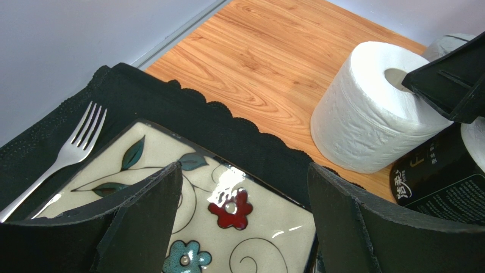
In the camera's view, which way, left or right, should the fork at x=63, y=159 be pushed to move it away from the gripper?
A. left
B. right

A

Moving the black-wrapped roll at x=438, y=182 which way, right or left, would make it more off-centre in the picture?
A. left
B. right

B

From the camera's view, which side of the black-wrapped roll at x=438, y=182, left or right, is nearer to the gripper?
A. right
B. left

B

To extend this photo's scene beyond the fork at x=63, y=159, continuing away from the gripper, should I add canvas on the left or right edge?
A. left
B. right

A

